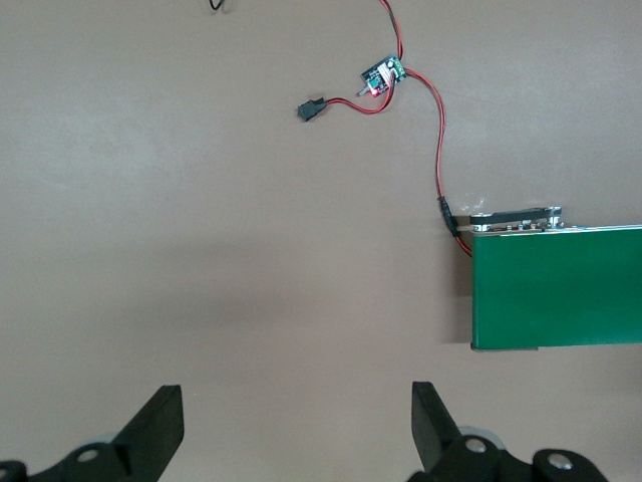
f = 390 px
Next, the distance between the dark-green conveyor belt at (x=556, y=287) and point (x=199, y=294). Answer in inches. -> roughly 19.3 inches
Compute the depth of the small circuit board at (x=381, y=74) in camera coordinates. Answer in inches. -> roughly 19.9 inches
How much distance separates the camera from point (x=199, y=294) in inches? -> roughly 23.1 inches
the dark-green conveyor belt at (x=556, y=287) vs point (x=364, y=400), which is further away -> point (x=364, y=400)
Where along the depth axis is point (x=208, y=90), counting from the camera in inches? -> roughly 20.9 inches
